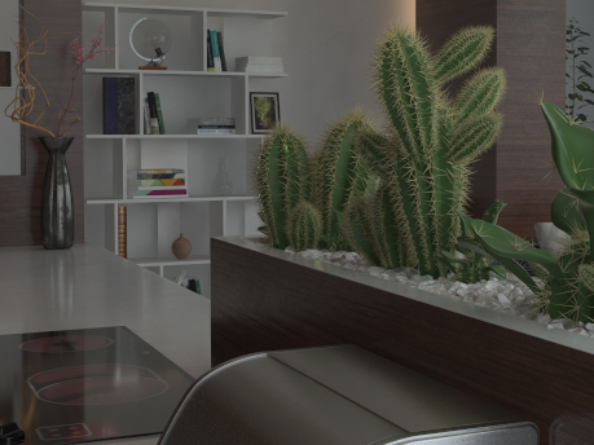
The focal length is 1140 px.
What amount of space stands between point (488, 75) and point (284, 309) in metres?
0.38

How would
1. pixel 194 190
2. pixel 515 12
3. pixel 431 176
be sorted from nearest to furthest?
1. pixel 431 176
2. pixel 515 12
3. pixel 194 190

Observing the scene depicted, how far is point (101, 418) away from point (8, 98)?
5.33m

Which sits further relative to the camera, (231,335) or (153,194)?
(153,194)

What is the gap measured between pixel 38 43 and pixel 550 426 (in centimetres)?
309

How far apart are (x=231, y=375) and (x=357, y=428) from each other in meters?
0.24

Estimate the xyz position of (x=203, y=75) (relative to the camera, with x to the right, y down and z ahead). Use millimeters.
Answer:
(-533, -851, 6683)

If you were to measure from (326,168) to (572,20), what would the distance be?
648cm

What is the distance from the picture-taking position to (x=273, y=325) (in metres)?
1.40

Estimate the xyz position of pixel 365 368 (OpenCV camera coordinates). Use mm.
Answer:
(61, 128, 1011)

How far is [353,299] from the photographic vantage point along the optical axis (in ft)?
3.78

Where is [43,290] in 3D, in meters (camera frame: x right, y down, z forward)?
(-0.56, 0.15, 2.65)

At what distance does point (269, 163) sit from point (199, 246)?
548cm

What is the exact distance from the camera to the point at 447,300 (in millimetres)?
1002

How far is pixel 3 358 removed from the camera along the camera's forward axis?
184cm

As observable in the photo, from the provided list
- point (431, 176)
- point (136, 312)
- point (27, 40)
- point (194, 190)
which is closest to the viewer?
point (431, 176)

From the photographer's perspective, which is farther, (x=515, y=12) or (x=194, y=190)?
(x=194, y=190)

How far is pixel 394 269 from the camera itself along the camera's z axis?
1237 millimetres

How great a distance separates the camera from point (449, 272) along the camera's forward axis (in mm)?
1183

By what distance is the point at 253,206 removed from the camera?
699cm

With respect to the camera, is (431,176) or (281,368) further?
(431,176)

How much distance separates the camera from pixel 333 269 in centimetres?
124

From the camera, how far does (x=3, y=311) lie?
7.72 ft
